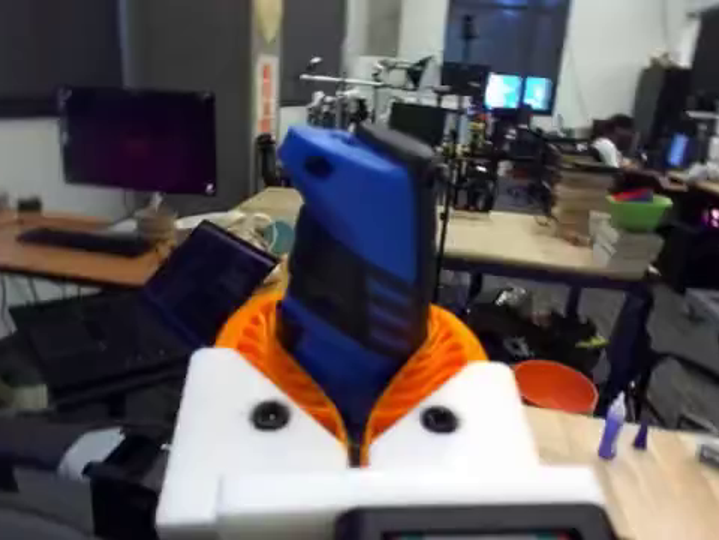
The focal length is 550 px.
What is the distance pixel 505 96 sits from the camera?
6111mm

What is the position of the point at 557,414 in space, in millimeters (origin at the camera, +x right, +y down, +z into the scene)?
(332, 243, 934)

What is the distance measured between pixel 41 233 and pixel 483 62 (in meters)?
5.408

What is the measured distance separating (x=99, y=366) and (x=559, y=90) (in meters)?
6.243

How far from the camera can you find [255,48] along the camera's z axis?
290.9 centimetres

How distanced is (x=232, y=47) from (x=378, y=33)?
3701 mm

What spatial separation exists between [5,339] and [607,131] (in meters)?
5.638

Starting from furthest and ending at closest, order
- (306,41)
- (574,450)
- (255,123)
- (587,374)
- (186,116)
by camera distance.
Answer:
(306,41) > (255,123) > (587,374) > (186,116) > (574,450)

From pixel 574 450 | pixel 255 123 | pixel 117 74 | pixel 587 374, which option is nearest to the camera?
pixel 574 450

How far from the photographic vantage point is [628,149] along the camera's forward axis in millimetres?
5639

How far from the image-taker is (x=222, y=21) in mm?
2867

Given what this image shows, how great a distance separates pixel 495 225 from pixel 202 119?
1.522 metres

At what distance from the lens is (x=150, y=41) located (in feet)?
9.561

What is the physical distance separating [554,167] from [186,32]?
2.045 m

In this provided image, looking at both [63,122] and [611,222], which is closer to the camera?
[63,122]

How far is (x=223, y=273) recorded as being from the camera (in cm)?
100.7

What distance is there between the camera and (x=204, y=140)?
71.18 inches

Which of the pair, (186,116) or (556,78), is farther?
(556,78)

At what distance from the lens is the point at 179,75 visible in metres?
2.959

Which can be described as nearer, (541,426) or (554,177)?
(541,426)

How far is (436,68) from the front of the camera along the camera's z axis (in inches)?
216.10

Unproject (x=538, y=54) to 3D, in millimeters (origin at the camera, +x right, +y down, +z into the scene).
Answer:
(1944, -2347, 5993)

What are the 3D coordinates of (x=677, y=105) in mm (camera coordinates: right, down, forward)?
(3207, -1660, 5600)
